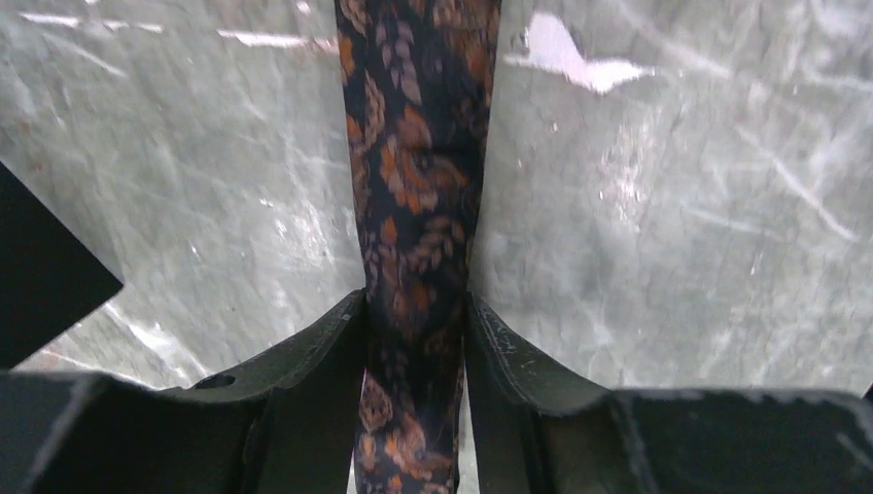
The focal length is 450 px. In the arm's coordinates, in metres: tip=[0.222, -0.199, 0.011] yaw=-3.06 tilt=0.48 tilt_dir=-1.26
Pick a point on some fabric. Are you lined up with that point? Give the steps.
Fabric: at (416, 43)
Spot straight below the gripper: (417, 301)
Error right in the image: about 0.002 m
Error up in the image: about 0.079 m
Image right, in the arm's axes = (cos(yaw), sin(yaw)) = (cos(-3.06), sin(-3.06)) = (-0.997, -0.082)
Image up, in the arm's axes = (-sin(yaw), cos(yaw)) = (0.082, -0.997)
Move = error right * image right + error up * image up = 0.002 * (-0.997, -0.082) + 0.079 * (0.082, -0.997) = (0.004, -0.079) m
Goal = tip + move = (0.222, -0.199) + (0.004, -0.079) = (0.226, -0.278) m
Distance to move = sqrt(0.004^2 + (-0.079)^2) = 0.079 m
Lined up (within 0.02 m)? 0.079 >= 0.02, so no
